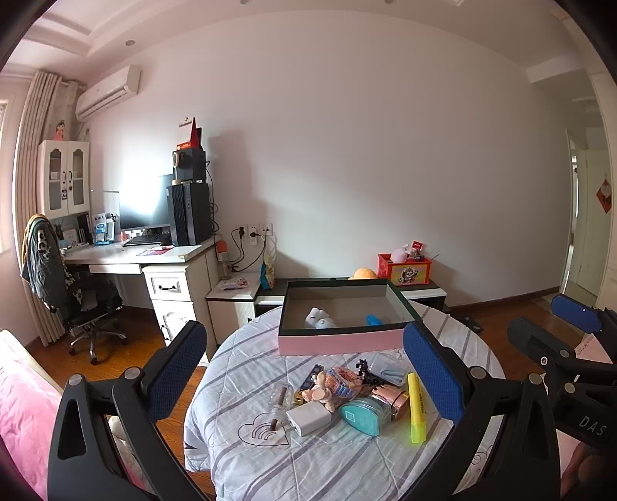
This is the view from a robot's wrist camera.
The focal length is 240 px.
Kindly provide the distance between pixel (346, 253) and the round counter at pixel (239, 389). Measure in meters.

About 1.388 meters apart.

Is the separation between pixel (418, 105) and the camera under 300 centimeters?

Yes.

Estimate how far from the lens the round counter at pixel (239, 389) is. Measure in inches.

I'd estimate 12.9 inches.

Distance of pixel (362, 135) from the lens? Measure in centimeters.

I'd say 144.6 centimeters.

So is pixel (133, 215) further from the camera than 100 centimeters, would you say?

Yes.

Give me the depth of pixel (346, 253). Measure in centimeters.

It's about 163.6 centimeters away.

